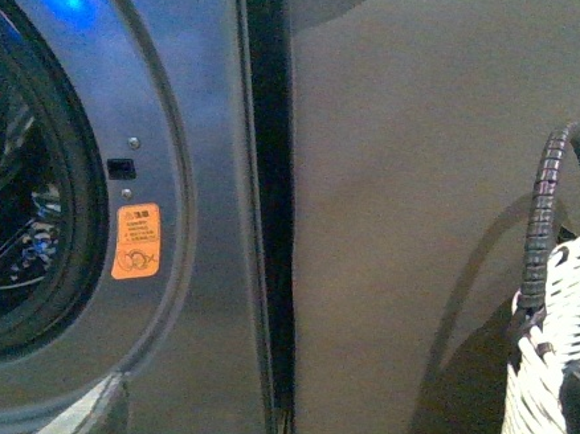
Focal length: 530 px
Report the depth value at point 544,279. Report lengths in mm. 241 mm
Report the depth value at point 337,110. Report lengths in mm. 358 mm
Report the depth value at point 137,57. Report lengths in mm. 328 mm
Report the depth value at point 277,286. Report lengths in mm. 429 mm
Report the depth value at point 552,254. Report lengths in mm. 301 mm
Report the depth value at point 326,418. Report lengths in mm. 479 mm
